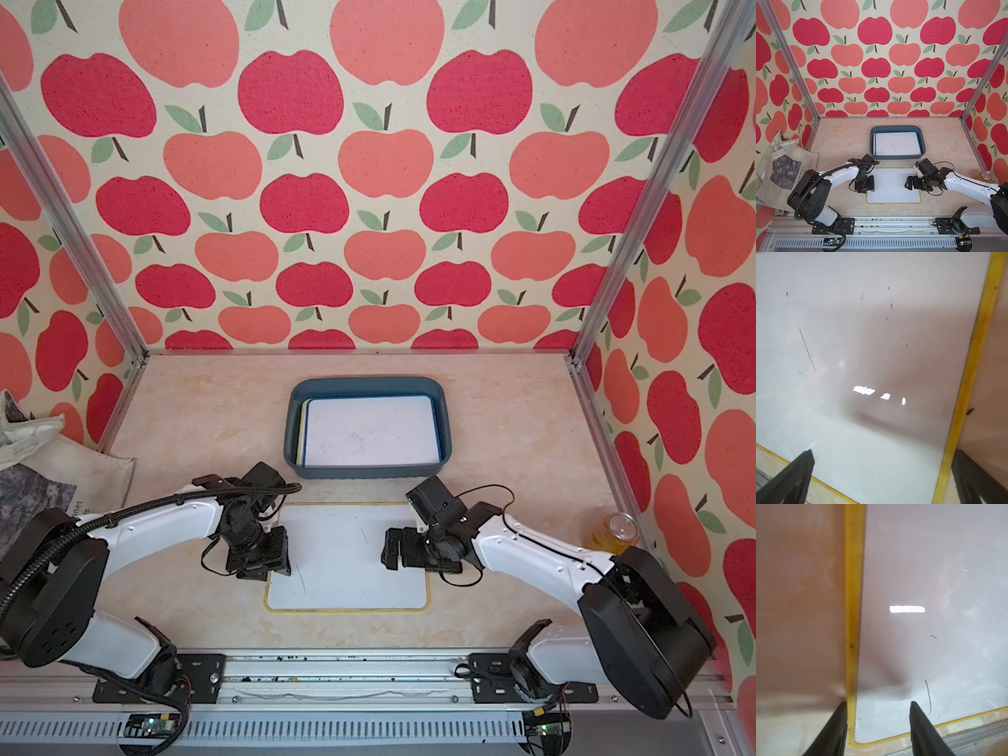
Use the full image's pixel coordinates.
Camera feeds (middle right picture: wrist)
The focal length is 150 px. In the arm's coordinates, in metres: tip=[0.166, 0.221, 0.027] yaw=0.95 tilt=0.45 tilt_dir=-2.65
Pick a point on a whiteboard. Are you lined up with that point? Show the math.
Whiteboard: pixel (840, 353)
Going straight down, the gripper lands at: (891, 440)
Error right in the picture ≈ -0.042 m
Error up in the picture ≈ 0.062 m
Picture right, in the arm's axes = (cos(yaw), sin(yaw)) = (cos(0.95), sin(0.95)) = (0.582, 0.813)
Picture up, in the arm's axes = (-sin(yaw), cos(yaw)) = (-0.813, 0.582)
Move = error right * picture right + error up * picture up = -0.042 * (0.582, 0.813) + 0.062 * (-0.813, 0.582) = (-0.075, 0.002) m
Target = tip + move = (0.166, 0.221) + (-0.075, 0.002) = (0.091, 0.223) m
Distance to move = sqrt((-0.075)^2 + 0.002^2) = 0.075 m
Lined up (within 0.02 m)? 0.075 >= 0.02, so no
